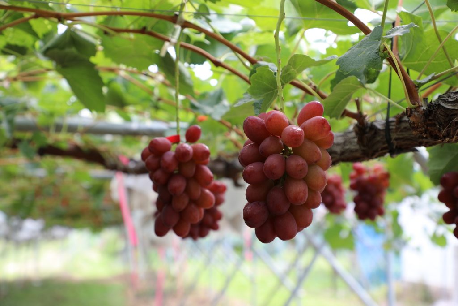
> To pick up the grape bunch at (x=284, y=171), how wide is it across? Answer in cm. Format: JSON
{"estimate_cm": 10}
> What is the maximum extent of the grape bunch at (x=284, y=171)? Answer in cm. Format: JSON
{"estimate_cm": 16}
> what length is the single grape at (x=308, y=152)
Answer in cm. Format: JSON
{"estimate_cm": 3}
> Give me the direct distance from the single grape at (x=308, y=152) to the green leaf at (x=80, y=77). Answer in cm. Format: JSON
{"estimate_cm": 55}
